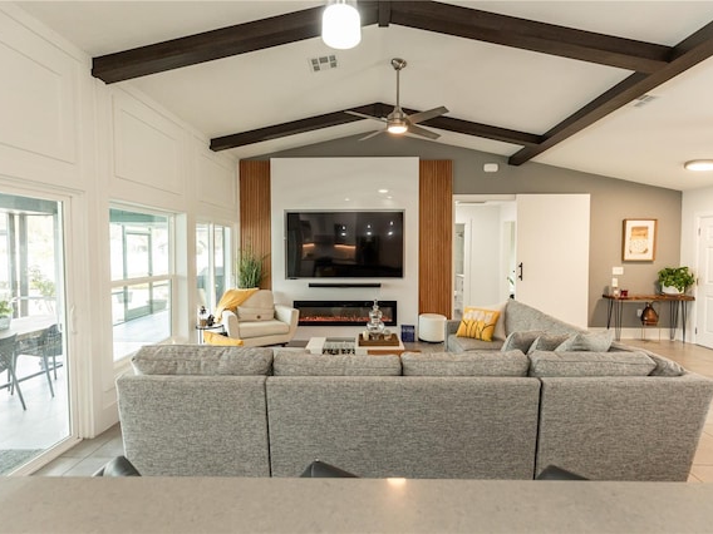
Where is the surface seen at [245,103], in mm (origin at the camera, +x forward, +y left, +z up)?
(4393, 1228, 1816)

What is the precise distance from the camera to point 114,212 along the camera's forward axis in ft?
11.5

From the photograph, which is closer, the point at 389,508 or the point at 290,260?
the point at 389,508

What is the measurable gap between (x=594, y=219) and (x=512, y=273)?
5.03 feet

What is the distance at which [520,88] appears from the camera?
395cm

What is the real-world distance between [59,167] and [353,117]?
3578mm

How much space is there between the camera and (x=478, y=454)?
6.80 ft

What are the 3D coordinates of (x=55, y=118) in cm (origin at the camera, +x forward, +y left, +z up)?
(272, 204, 101)

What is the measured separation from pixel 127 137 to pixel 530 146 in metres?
4.74

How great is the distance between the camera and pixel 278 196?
20.2 ft

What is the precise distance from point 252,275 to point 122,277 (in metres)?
2.58

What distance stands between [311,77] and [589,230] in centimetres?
475

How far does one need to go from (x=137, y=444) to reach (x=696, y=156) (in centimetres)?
612

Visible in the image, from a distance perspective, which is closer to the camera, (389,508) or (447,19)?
(389,508)

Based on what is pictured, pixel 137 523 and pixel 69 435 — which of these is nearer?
pixel 137 523

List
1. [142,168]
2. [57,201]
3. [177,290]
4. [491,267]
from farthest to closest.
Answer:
[491,267] → [177,290] → [142,168] → [57,201]

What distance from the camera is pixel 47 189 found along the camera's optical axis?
2.67 m

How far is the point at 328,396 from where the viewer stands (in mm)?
2072

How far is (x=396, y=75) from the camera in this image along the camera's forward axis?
13.9ft

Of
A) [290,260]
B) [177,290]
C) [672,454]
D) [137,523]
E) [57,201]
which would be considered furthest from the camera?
[290,260]

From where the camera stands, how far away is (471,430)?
206cm

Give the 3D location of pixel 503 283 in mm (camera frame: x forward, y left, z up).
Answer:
(7651, -2892, -332)

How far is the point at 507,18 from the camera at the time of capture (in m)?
2.80
